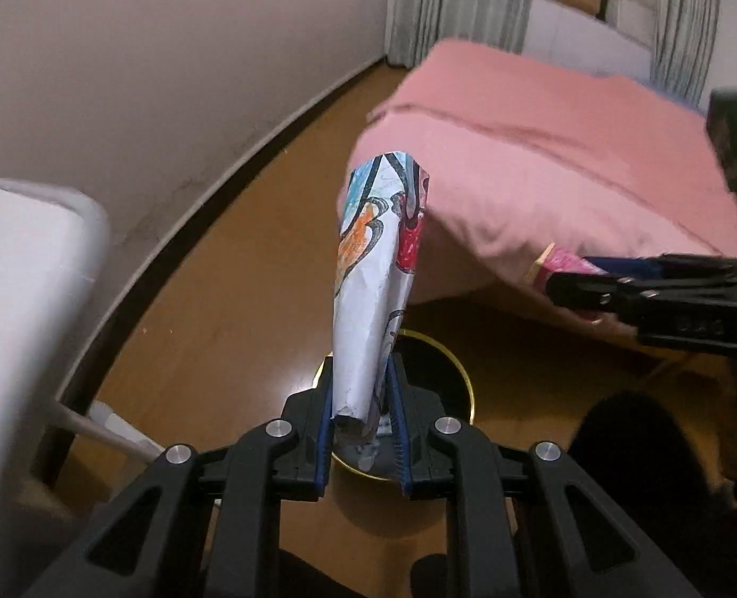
So how far away from us is the rolled coloured paper @ 379,280 in this picture, in centimetres? Roughly is fine.
Answer:
12
Determine the distance from point 526,299 to the rolled coloured paper @ 379,280. Give it in centimetres. Roughly is fine.
Answer:
54
Taking point 379,192 as the closer one, how much farther is point 526,299, in centimetres? Roughly is fine.
Answer:
42
Need the closer of point 204,309 and point 562,43 to the camera.
Answer:
point 204,309
What is the range offset of point 322,32 behind point 363,238, in centimetres? Roughly is fine.
Answer:
99
what is distance between point 142,254 and point 363,238
Give it in centimetres. Roughly is fine.
Answer:
81
Point 142,254 is how far from the camera, in centimetres? Roughly is fine.
Answer:
69
